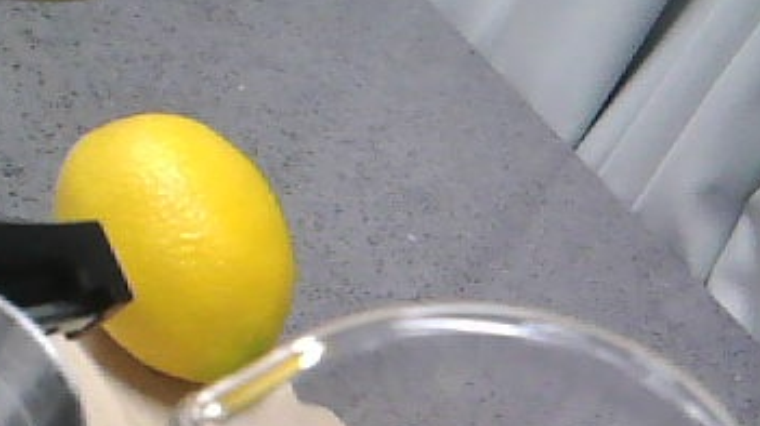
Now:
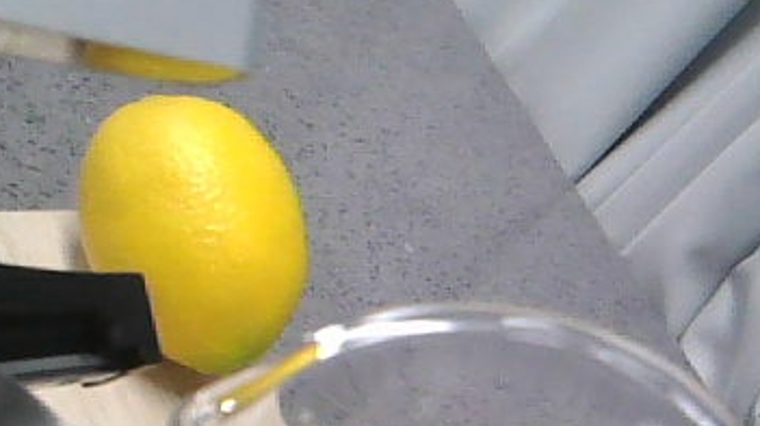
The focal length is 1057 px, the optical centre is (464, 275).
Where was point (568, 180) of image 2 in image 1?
[566, 146]
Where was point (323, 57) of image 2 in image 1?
[297, 67]
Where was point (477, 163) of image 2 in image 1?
[470, 144]
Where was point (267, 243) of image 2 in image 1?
[245, 242]
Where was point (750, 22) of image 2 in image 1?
out of view
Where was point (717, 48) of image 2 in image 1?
out of view
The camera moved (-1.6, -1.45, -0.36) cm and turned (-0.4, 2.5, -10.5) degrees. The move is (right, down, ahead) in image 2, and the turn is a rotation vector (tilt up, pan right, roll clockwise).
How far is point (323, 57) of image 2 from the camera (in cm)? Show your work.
In image 1: (297, 67)
Lens distortion: small
With the camera's turn undone = (297, 67) rotated by (0.4, -2.5, 10.5) degrees = (291, 26)
Shift in x = 291 − 323 = -32 px
Pixels from centre = 291 − 464 = -173 px
Depth = (focal length × move right − pixels from centre × move ahead) ÷ shift = (1057 × (-1.6) − (-173) × (-0.36)) ÷ (-32) = (-1691.2 − 62.28) ÷ (-32) = -1753.48 ÷ (-32) = 54.8 cm
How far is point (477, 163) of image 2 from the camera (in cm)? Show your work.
In image 1: (470, 144)
Lens distortion: small
With the camera's turn undone = (470, 144) rotated by (0.4, -2.5, 10.5) degrees = (449, 136)
Shift in x = 449 − 477 = -28 px
Pixels from centre = 449 − 464 = -15 px
Depth = (focal length × move right − pixels from centre × move ahead) ÷ shift = (1057 × (-1.6) − (-15) × (-0.36)) ÷ (-28) = (-1691.2 − 5.4) ÷ (-28) = -1696.6 ÷ (-28) = 60.6 cm
